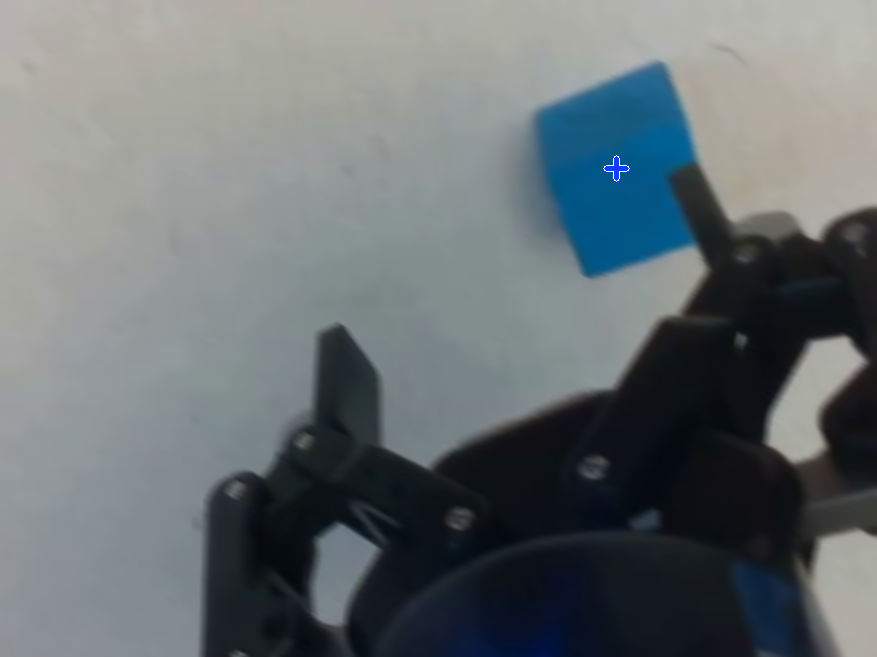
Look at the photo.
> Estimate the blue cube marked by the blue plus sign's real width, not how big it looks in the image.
4.9 cm.
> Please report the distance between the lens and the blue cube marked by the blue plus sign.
33.8 cm.
